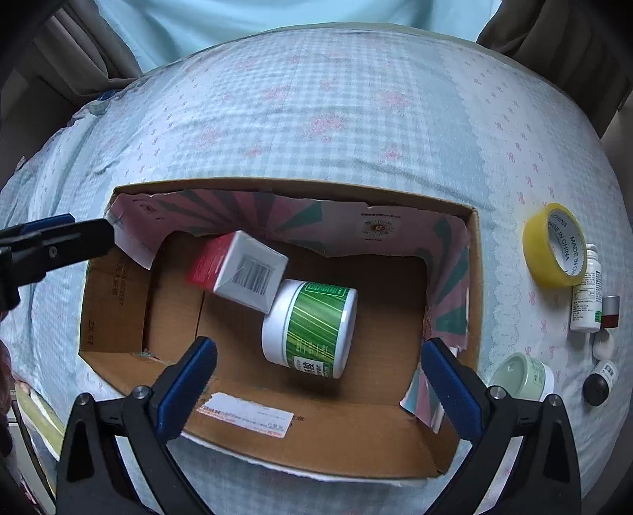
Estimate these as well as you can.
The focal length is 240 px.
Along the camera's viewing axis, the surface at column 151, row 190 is 16 centimeters out.
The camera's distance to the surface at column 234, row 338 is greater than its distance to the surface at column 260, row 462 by 11 centimeters.
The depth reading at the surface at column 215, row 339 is 22 centimeters.
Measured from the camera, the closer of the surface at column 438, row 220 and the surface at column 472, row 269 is the surface at column 472, row 269.
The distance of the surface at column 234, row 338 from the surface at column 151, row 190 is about 16 centimeters.
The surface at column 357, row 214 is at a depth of 15 centimeters.
